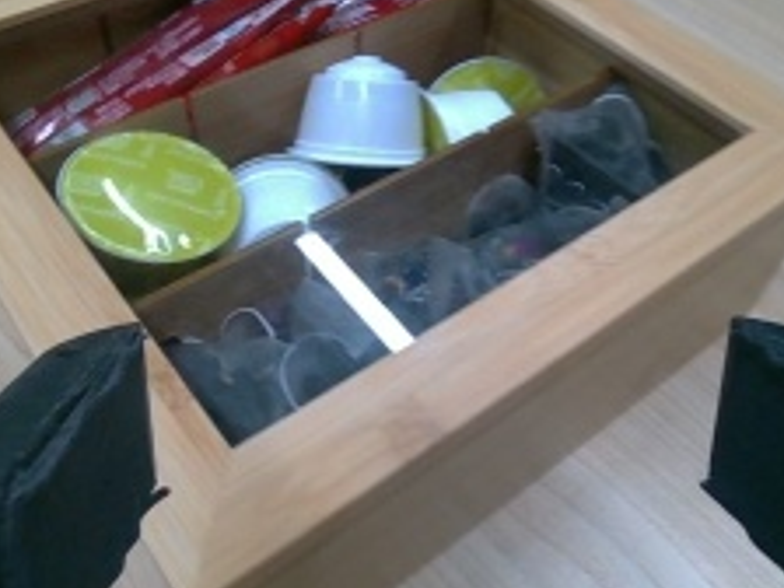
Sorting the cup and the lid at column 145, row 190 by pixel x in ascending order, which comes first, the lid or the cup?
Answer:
The lid
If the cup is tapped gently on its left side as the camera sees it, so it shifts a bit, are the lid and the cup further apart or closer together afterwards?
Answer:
Further apart
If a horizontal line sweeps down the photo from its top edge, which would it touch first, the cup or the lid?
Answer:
The cup
